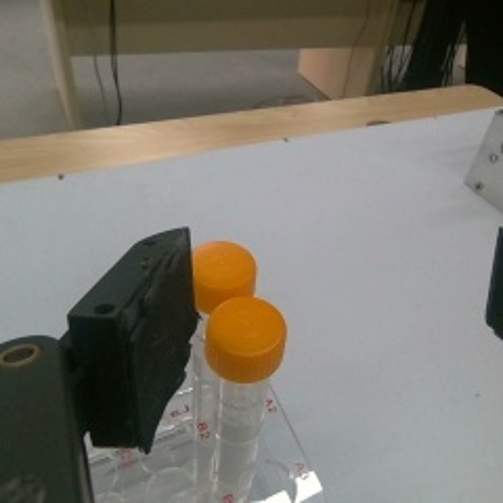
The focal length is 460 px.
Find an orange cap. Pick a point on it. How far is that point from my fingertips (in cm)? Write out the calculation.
Where the fingertips would meet: pixel (335, 259), depth ≈ 11.2 cm
Orange cap: pixel (248, 325), depth ≈ 11.7 cm
Ahead = object depth - fingertip depth = 11.7 - 11.2 = 0.5 cm
Right of the fingertips ≈ -2.2 cm
Down from the fingertips ≈ 1.7 cm
Distance = √(ahead² + right² + down²) = √(0.5² + (-2.2)² + 1.7²) = 2.8 cm
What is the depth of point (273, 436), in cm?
15.0
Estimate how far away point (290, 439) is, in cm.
15.0
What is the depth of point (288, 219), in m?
0.348
